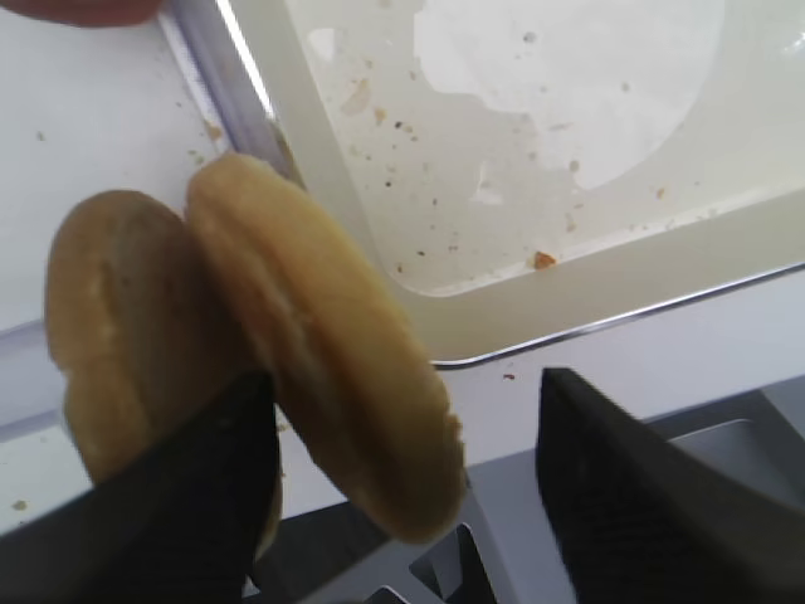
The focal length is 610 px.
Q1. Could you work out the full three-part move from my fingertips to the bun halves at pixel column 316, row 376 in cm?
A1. 1.6 cm to the left / 1.6 cm up / 1.2 cm back

